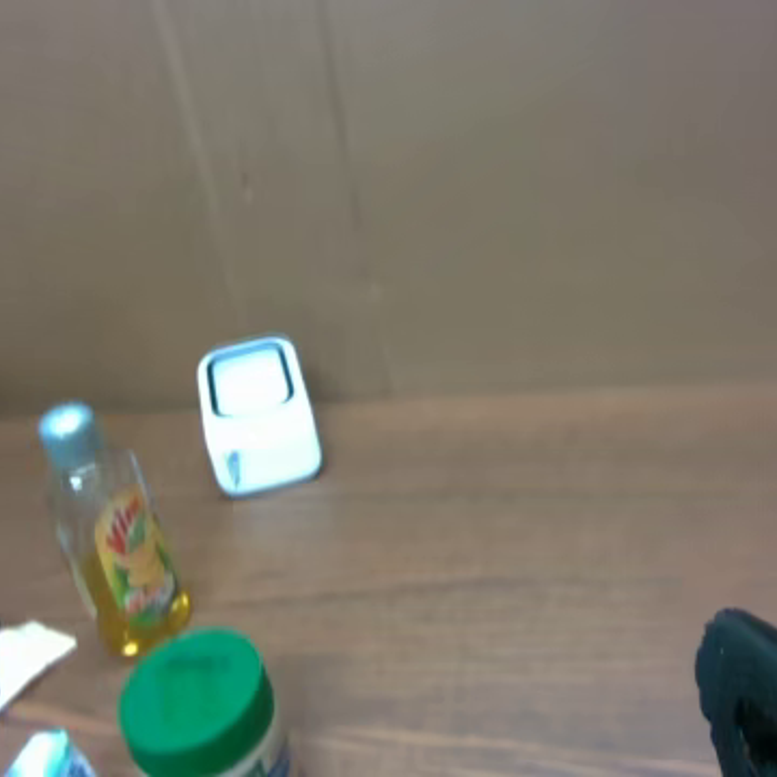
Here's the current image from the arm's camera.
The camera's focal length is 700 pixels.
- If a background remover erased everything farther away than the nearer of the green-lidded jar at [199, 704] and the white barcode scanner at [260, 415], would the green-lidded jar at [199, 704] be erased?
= no
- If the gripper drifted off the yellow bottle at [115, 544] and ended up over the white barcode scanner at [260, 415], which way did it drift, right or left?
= right
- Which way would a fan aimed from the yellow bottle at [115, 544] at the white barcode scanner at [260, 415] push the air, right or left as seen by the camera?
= right
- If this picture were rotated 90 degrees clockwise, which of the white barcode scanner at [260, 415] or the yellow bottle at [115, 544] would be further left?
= the yellow bottle
